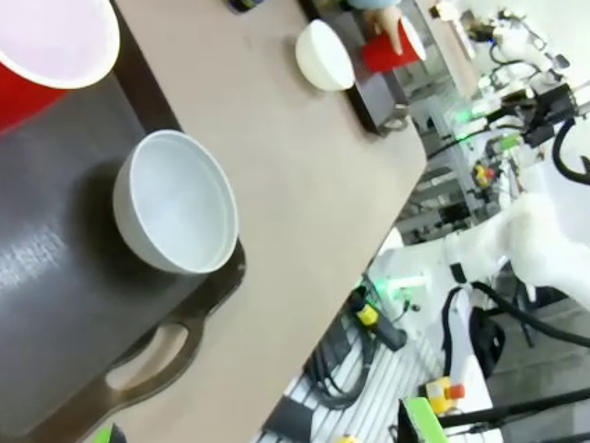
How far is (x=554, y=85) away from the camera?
0.818m

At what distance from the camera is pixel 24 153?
0.311 meters

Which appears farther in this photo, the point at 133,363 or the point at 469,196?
the point at 469,196

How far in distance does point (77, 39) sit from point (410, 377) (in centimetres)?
101.6

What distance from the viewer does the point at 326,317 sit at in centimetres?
58.8

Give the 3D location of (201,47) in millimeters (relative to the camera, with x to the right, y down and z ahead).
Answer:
(-101, -194, 532)

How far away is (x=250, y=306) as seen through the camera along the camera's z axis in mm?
475

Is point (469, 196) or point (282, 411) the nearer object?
point (282, 411)

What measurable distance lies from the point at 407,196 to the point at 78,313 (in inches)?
29.72

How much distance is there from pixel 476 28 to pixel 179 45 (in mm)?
2699

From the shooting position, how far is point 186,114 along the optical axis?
476 millimetres

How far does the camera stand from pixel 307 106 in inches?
28.08

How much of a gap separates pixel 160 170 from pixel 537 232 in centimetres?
75.5

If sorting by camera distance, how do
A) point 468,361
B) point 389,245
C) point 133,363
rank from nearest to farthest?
point 133,363 → point 389,245 → point 468,361

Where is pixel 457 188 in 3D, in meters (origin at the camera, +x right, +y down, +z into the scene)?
(0.948, -0.194, 2.829)

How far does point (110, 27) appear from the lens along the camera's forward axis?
0.875ft

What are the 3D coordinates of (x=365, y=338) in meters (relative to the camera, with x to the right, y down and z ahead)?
(0.140, 0.226, 0.959)

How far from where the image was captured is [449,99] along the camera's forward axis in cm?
245.9

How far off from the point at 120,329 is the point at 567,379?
124.04 inches

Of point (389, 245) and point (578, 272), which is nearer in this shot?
point (578, 272)

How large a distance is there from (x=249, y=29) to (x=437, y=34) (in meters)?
1.818

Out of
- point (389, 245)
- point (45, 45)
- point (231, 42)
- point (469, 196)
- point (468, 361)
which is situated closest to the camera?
point (45, 45)

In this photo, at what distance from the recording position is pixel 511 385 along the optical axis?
301.8cm
